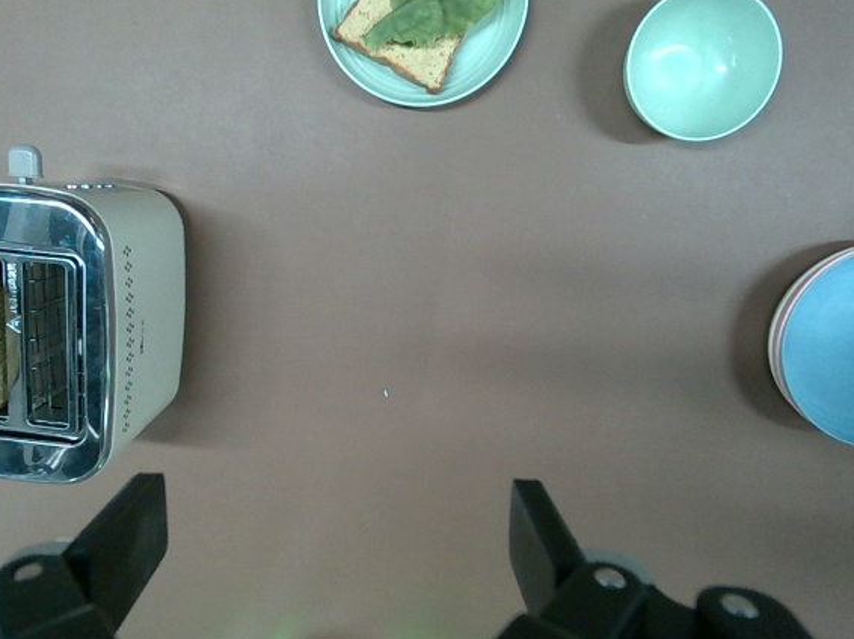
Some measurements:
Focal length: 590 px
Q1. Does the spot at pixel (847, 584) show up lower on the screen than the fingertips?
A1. Yes.

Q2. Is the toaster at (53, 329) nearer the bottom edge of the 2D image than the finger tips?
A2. No.

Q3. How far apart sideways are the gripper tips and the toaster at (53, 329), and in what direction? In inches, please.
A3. Something like 10.3in to the left.

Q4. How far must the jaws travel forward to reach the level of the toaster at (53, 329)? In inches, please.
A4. About 12.8in, forward only.

